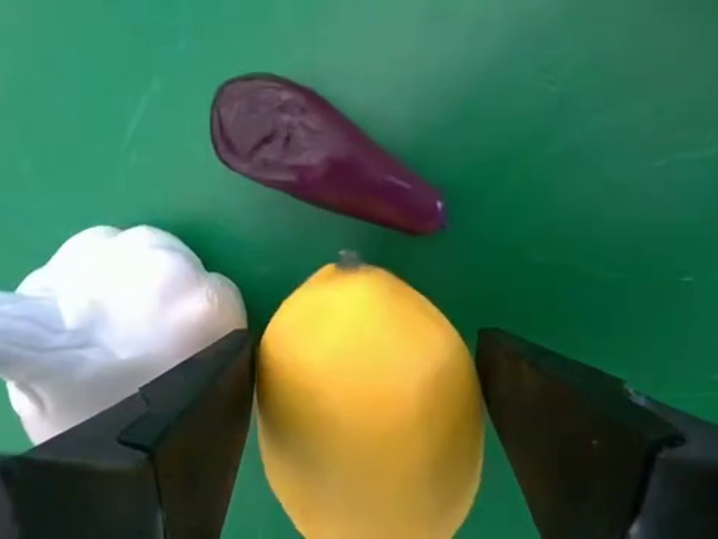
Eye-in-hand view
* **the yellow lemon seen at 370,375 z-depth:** 9.2 centimetres.
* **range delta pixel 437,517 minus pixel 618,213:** -2.1 centimetres.
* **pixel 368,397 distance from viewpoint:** 9.1 centimetres.
